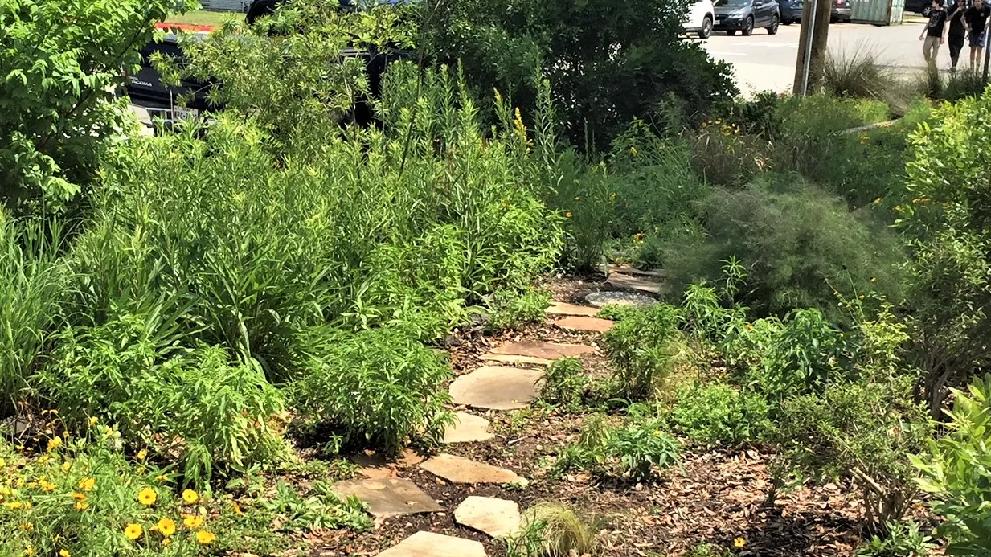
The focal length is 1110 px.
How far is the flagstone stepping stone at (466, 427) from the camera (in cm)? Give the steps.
Edge pixels: (443, 437), (494, 434)
True size ≈ 22.5 cm
Apparent size = sqrt((494 - 443)^2 + (437 - 434)^2) = 51 px
Distance from the camera = focal length * true size / apparent size = 1110 * 22.5 / 51 = 489.7 cm
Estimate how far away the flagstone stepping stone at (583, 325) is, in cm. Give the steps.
Edge pixels: (553, 321), (612, 326)
True size ≈ 34.9 cm
Apparent size = sqrt((612 - 553)^2 + (326 - 321)^2) = 59 px
Distance from the camera = focal length * true size / apparent size = 1110 * 34.9 / 59 = 656.6 cm
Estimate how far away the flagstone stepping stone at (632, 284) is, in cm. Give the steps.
Edge pixels: (606, 279), (661, 288)
True size ≈ 36.7 cm
Apparent size = sqrt((661 - 606)^2 + (288 - 279)^2) = 56 px
Distance from the camera = focal length * true size / apparent size = 1110 * 36.7 / 56 = 727.4 cm
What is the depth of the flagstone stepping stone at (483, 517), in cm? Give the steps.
Edge pixels: (453, 511), (521, 523)
True size ≈ 25.0 cm
Apparent size = sqrt((521 - 453)^2 + (523 - 511)^2) = 69 px
Distance from the camera = focal length * true size / apparent size = 1110 * 25.0 / 69 = 402.2 cm
